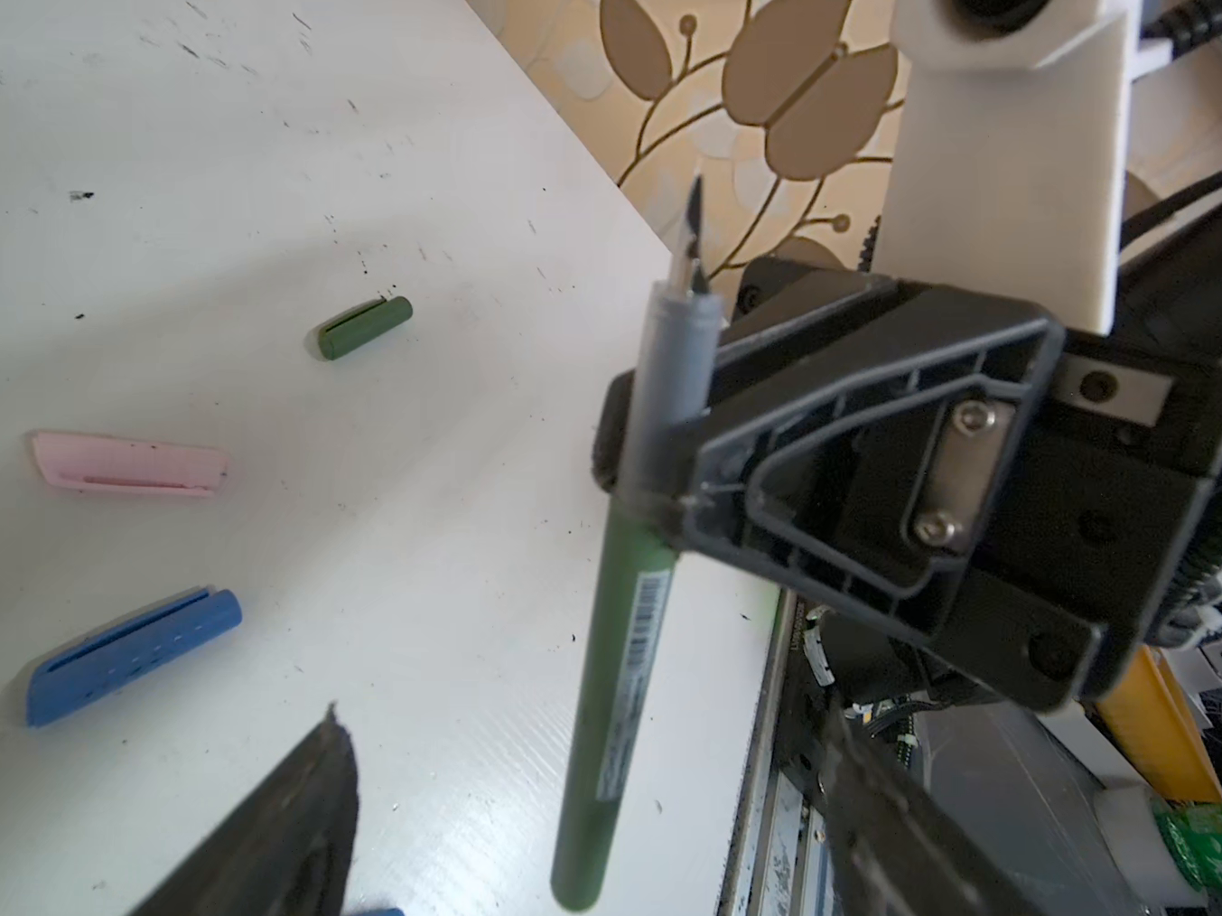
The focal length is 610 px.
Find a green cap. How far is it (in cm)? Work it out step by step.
Location: (363, 329)
Edges: (315, 348), (408, 300)
Size in the image = √((408 - 315)² + (348 - 300)²) = 105 px
Real size ≈ 5.6 cm
Distance = focal length · real size / size in the image = 610 · 5.6 / 105 = 32.5 cm
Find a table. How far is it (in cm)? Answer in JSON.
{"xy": [7, 106], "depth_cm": 25.4}
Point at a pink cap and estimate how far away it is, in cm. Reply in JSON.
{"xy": [130, 463], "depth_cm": 21.9}
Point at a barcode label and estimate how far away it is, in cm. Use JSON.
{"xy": [633, 669], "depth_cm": 9.6}
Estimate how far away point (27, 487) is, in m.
0.200
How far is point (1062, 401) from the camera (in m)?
0.123
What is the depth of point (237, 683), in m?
0.212
